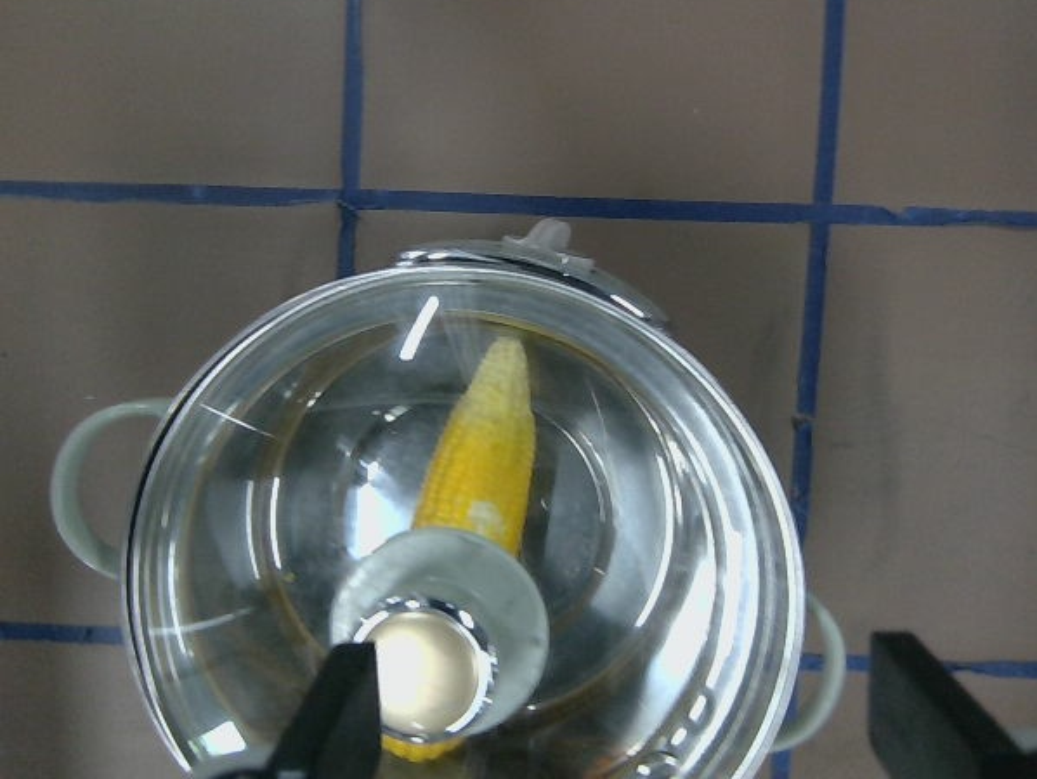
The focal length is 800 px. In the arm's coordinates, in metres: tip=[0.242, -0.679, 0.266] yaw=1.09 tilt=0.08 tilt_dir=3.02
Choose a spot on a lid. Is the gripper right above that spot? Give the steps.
Lid: pixel (482, 405)
Where the gripper would land: (598, 473)
Error right in the picture ~ -0.048 m
Error up in the picture ~ 0.037 m
Picture right, in the arm's axes = (cos(yaw), sin(yaw)) = (cos(1.09), sin(1.09)) = (0.462, 0.887)
Picture up, in the arm's axes = (-sin(yaw), cos(yaw)) = (-0.887, 0.462)
Move = error right * picture right + error up * picture up = -0.048 * (0.462, 0.887) + 0.037 * (-0.887, 0.462) = (-0.055, -0.025) m
New position = tip + move = (0.242, -0.679) + (-0.055, -0.025) = (0.187, -0.704) m
Length of the move = sqrt((-0.055)**2 + (-0.025)**2) = 0.060 m
Lined up (within 0.02 m)? 0.060 >= 0.02, so no
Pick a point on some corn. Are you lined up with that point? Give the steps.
Corn: pixel (479, 474)
Where the gripper would land: (598, 473)
Error right in the picture ~ -0.050 m
Error up in the picture ~ 0.009 m
Picture right, in the arm's axes = (cos(yaw), sin(yaw)) = (cos(1.09), sin(1.09)) = (0.462, 0.887)
Picture up, in the arm's axes = (-sin(yaw), cos(yaw)) = (-0.887, 0.462)
Move = error right * picture right + error up * picture up = -0.050 * (0.462, 0.887) + 0.009 * (-0.887, 0.462) = (-0.031, -0.040) m
New position = tip + move = (0.242, -0.679) + (-0.031, -0.040) = (0.211, -0.719) m
Length of the move = sqrt((-0.031)**2 + (-0.040)**2) = 0.051 m
Lined up (within 0.02 m)? 0.051 >= 0.02, so no
